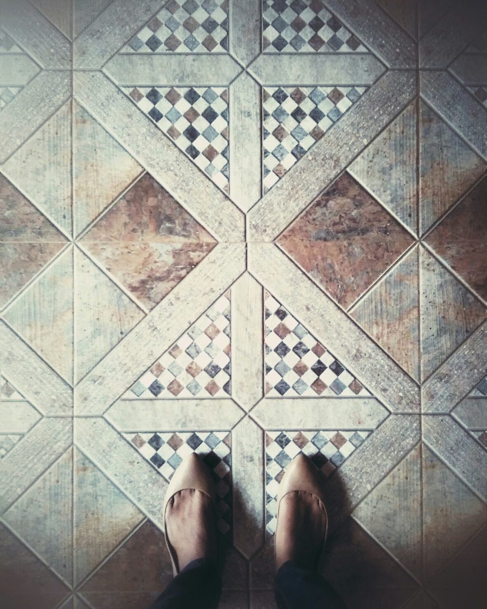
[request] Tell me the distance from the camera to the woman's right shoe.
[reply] 0.949 m from the camera.
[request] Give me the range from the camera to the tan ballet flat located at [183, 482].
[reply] Its depth is about 0.948 m.
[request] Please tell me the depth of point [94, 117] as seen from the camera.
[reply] It's roughly 0.964 m from the lens.
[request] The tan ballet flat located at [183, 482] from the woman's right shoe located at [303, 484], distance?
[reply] I get 0.191 m.
